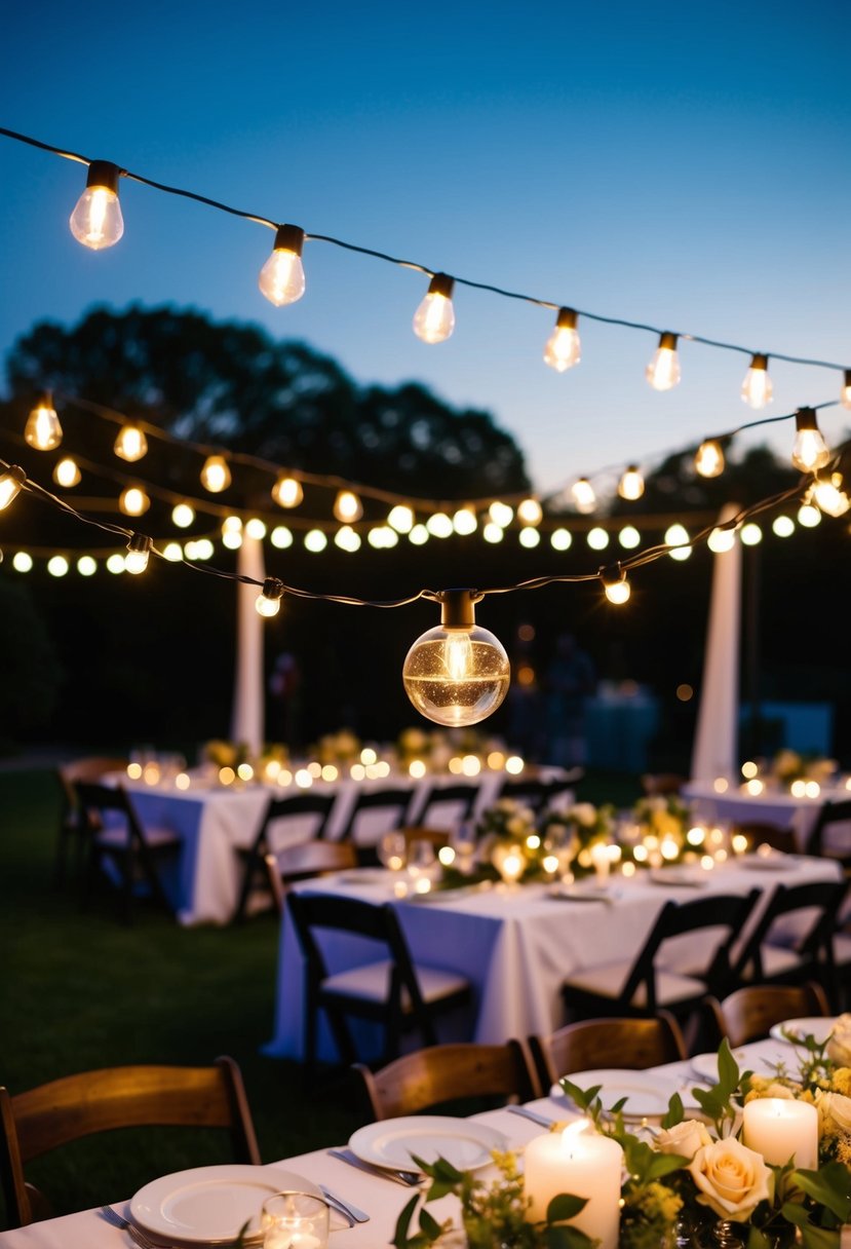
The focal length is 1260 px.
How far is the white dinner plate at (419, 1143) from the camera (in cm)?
219.9
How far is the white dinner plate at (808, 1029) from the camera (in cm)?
290.6
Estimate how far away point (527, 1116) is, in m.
2.385
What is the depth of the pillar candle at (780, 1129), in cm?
173.6
